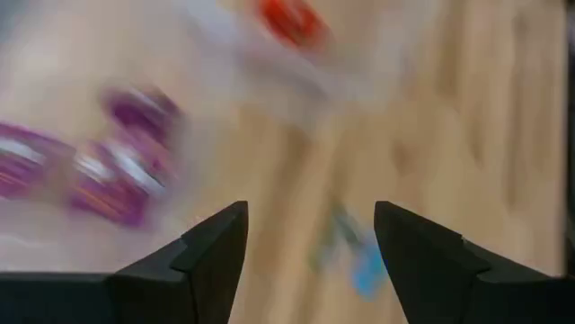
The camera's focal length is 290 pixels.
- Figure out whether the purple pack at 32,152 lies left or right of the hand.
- Left
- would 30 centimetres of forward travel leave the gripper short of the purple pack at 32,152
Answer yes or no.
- No
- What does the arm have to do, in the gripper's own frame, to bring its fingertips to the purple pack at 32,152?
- 26.5 centimetres left, then 3.1 centimetres down, then 17.4 centimetres forward
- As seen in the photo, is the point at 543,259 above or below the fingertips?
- Below
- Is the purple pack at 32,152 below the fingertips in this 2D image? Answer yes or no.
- No
